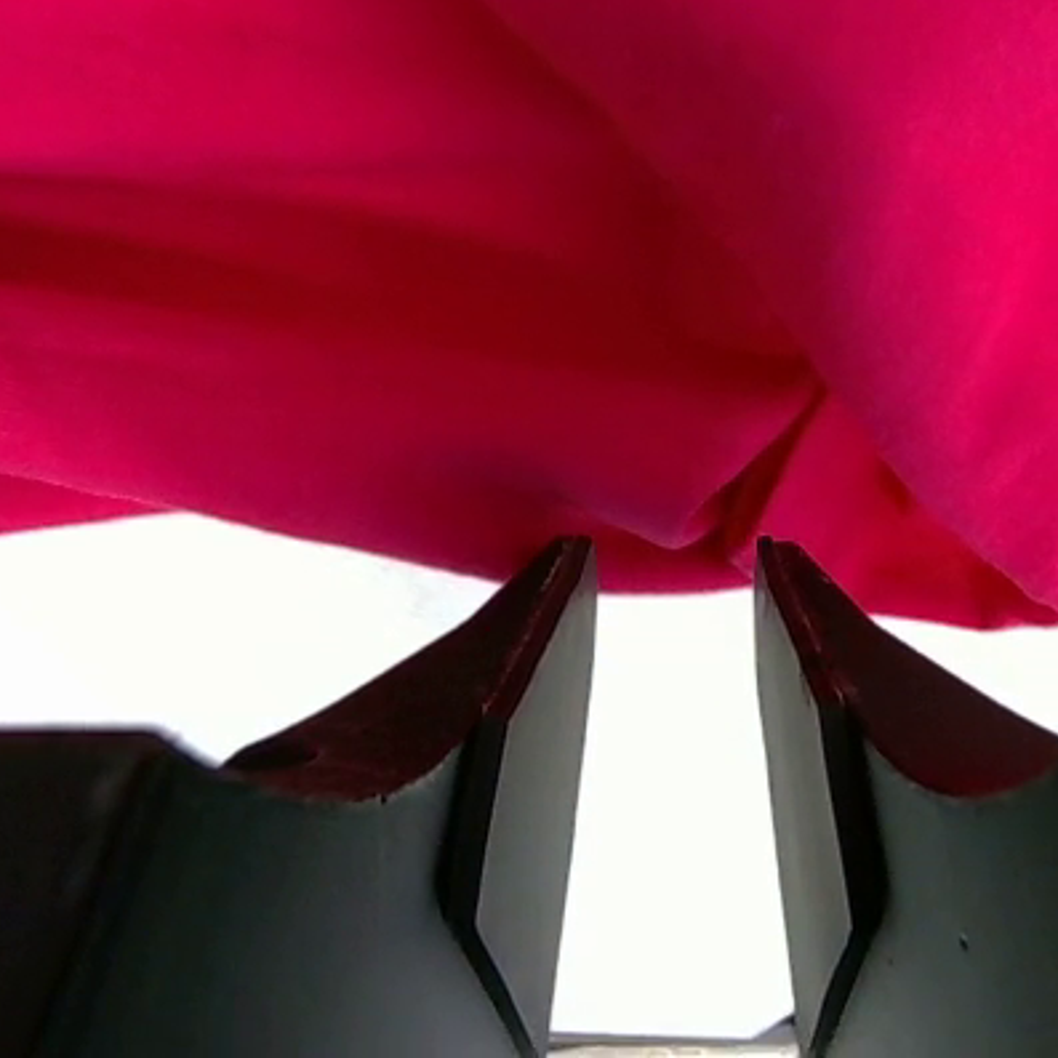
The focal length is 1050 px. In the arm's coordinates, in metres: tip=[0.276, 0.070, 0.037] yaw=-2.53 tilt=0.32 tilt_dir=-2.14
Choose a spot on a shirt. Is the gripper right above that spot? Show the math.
Shirt: at (710, 179)
Going straight down, the gripper lands at: (659, 525)
Error right in the image: about 0.007 m
Error up in the image: about 0.057 m
Image right, in the arm's axes = (cos(yaw), sin(yaw)) = (cos(-2.53), sin(-2.53)) = (-0.819, -0.574)
Image up, in the arm's axes = (-sin(yaw), cos(yaw)) = (0.574, -0.819)
Move = error right * image right + error up * image up = 0.007 * (-0.819, -0.574) + 0.057 * (0.574, -0.819) = (0.027, -0.051) m
Goal = tip + move = (0.276, 0.070) + (0.027, -0.051) = (0.303, 0.019) m
Distance to move = sqrt(0.027^2 + (-0.051)^2) = 0.058 m
Lined up (within 0.02 m)? 0.058 >= 0.02, so no
